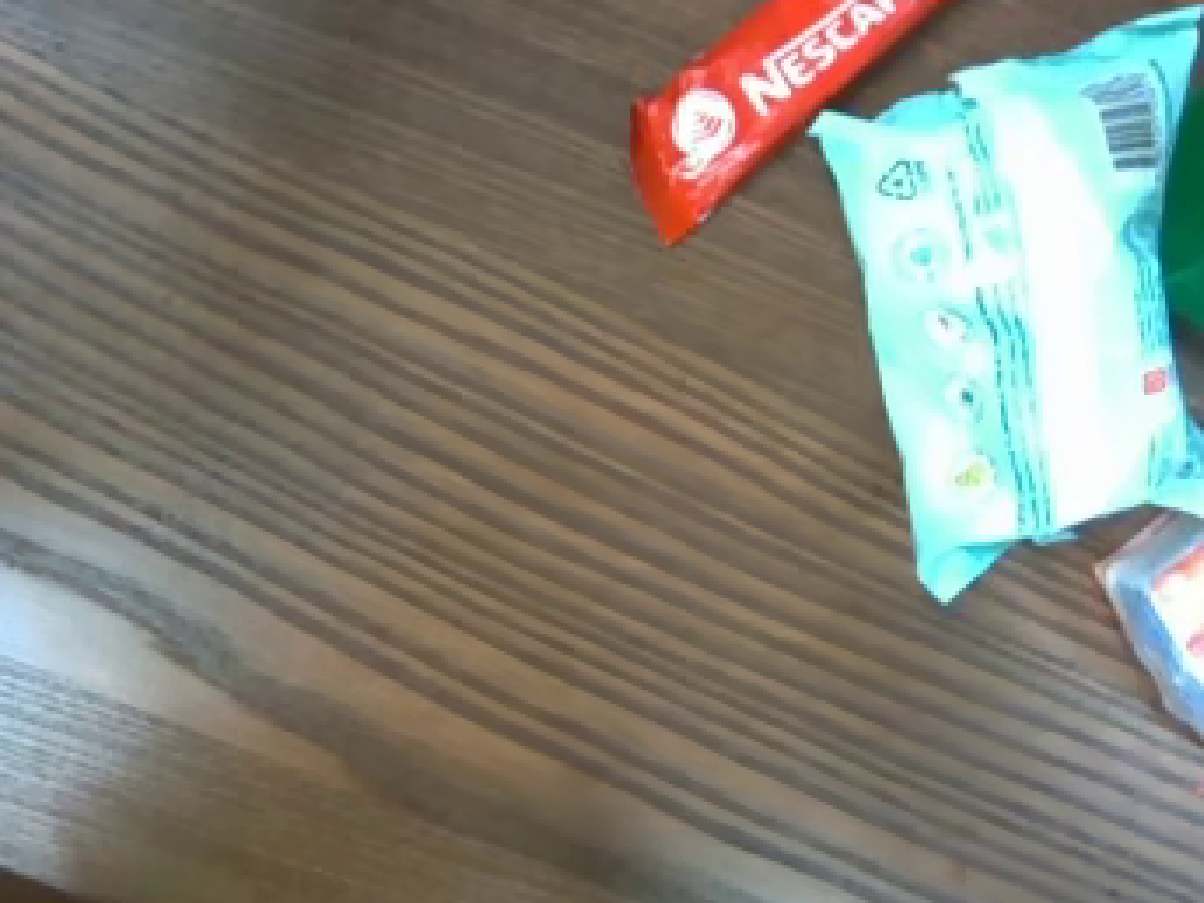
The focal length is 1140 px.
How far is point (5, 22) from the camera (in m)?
0.271
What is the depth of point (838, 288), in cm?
28.7
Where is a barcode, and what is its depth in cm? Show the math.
Pixel: (1128, 99)
Endpoints: (1116, 78), (1147, 171)
Span in pixels = √((1147 − 1116)² + (171 − 78)²) = 98 px
Actual span ≈ 2.2 cm
Distance from the camera = focal length × actual span / span in pixels = 1140 × 2.2 / 98 = 25.6 cm
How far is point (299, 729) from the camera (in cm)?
32.1
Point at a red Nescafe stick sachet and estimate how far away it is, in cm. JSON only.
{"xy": [736, 103], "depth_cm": 26.5}
